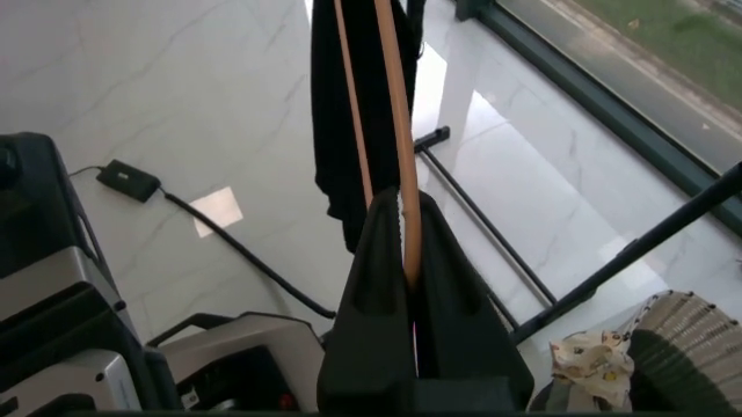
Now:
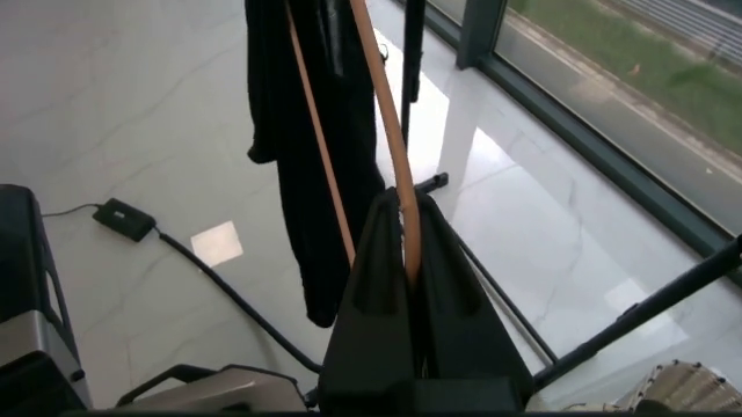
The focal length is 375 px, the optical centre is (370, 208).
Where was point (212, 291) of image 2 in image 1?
[222, 247]
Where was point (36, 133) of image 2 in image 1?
[29, 97]
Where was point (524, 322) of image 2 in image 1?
[526, 268]
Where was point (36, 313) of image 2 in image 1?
[75, 249]
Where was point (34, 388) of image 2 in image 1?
[83, 315]
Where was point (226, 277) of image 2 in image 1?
[234, 234]
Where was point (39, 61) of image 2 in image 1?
[22, 21]
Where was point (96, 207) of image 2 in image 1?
[99, 170]
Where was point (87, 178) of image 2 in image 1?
[87, 141]
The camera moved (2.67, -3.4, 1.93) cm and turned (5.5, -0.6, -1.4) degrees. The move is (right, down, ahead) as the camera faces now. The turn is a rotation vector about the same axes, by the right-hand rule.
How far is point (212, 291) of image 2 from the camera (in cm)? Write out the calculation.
Match in image 1: (222, 247)
Lens distortion: small
With the camera's turn undone = (222, 247) rotated by (-5.5, 0.6, 1.4) degrees = (223, 280)
Shift in x = 223 - 212 = 11 px
Pixels from centre = 223 - 370 = -147 px
Depth = (focal length * move right - pixels from centre * move ahead) / shift = (375 * 2.67 - (-147) * 1.93) / 11 = (1001.25 - (-283.71)) / 11 = 1284.96 / 11 = 116.8 cm
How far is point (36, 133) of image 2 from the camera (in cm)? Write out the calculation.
Match in image 1: (29, 97)
Lens distortion: too large to triangulate
Depth by eye ~ 161.7 cm
